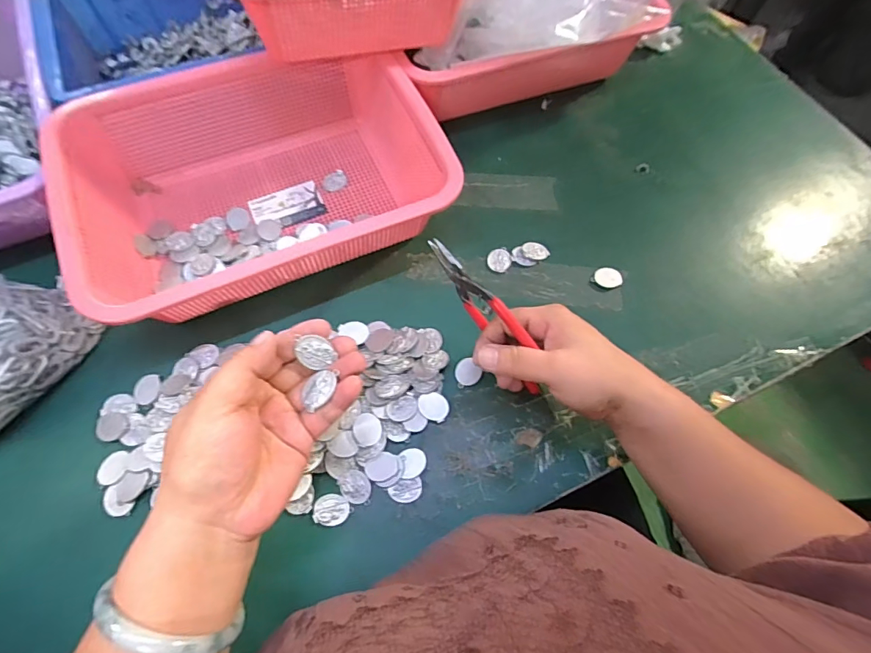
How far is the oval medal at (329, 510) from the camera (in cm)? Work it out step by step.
Edge pixels: (312, 510), (351, 510)
Real size ≈ 2.9 cm
Apparent size = 351 - 312 = 39 px
Focal length ≈ 450 px
Distance = focal length * real size / apparent size = 450 * 2.9 / 39 = 33.5 cm
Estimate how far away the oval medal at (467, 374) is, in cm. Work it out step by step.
Edge pixels: (458, 362), (476, 384)
Real size ≈ 2.4 cm
Apparent size = sqrt((476 - 458)^2 + (384 - 362)^2) = 28 px
Distance = focal length * real size / apparent size = 450 * 2.4 / 28 = 38.6 cm
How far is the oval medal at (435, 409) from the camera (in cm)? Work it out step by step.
Edge pixels: (417, 407), (449, 407)
Real size ≈ 2.6 cm
Apparent size = 449 - 417 = 32 px
Distance = focal length * real size / apparent size = 450 * 2.6 / 32 = 36.6 cm
